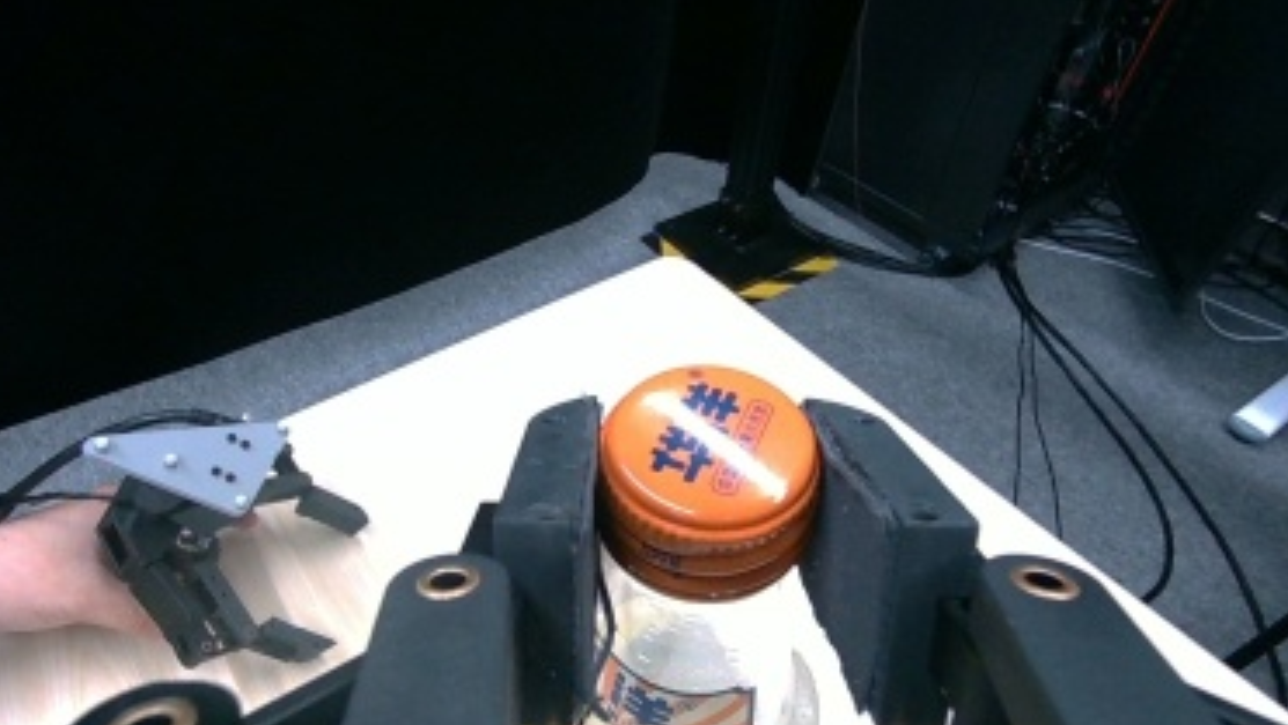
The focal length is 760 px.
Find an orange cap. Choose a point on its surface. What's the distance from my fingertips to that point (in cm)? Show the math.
Where the fingertips would meet: pixel (693, 452), depth ≈ 11.2 cm
Orange cap: pixel (709, 452), depth ≈ 8.8 cm
Ahead = object depth − fingertip depth = 8.8 − 11.2 = -2.4 cm
Right of the fingertips ≈ 0.0 cm
Down from the fingertips ≈ -0.1 cm
Distance = √(ahead² + right² + down²) = √((-2.4)² + 0.0² + (-0.1)²) = 2.4 cm
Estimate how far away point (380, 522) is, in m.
0.491
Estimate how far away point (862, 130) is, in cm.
169.7
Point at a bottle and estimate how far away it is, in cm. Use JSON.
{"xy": [703, 636], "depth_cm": 9.3}
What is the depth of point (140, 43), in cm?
88.7
